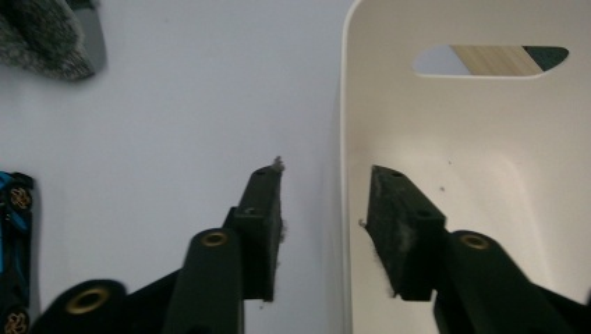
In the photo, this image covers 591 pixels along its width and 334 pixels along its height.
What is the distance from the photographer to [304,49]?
29.0cm

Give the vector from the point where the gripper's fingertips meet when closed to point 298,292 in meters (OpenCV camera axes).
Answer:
(-0.006, 0.080, 0.101)

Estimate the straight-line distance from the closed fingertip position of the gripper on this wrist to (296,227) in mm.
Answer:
123

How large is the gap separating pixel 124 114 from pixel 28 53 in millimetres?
84

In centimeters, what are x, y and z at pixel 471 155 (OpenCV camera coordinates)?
(14.3, -1.0, 24.3)

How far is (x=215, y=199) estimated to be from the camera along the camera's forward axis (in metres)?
0.238

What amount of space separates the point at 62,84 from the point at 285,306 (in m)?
0.280

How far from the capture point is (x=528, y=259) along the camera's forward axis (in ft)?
0.711

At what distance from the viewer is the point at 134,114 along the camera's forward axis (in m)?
0.265

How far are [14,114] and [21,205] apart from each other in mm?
95

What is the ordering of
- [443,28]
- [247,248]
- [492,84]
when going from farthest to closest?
[492,84] > [443,28] > [247,248]

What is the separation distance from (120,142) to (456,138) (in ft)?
0.907

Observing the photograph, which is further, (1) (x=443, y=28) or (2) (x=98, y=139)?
(2) (x=98, y=139)

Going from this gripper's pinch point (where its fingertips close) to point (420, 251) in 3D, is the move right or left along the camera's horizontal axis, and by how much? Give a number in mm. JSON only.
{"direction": "right", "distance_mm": 22}

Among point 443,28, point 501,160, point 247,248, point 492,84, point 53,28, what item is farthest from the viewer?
point 53,28

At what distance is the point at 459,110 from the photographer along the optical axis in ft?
0.720

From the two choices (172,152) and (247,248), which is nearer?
(247,248)

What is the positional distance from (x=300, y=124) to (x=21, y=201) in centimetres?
22.3

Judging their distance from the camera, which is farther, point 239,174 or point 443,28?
point 239,174

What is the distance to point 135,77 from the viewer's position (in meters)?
0.280

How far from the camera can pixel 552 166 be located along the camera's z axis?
0.217m

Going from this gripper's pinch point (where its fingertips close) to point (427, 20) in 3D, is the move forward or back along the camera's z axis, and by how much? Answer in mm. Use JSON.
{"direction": "forward", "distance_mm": 40}

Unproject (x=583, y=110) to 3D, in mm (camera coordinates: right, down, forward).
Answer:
(183, -37, 191)

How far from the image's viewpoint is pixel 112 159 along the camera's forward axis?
0.821ft

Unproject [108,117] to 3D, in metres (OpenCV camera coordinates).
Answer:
(-0.164, -0.044, 0.264)

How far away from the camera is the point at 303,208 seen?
0.235 metres

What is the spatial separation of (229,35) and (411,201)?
275 millimetres
